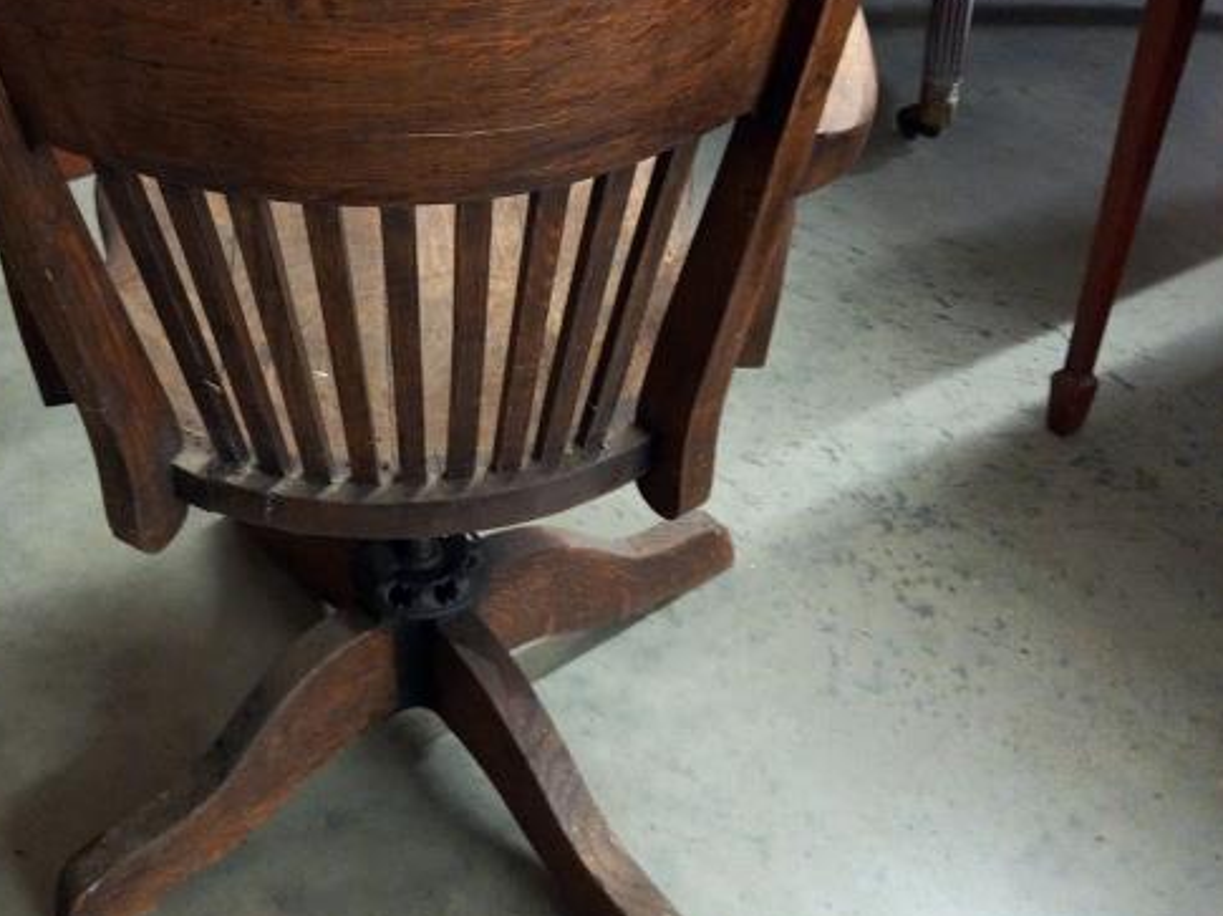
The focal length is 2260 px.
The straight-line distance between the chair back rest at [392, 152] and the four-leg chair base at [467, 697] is 0.60 metres.
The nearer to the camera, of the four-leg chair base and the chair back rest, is the chair back rest.
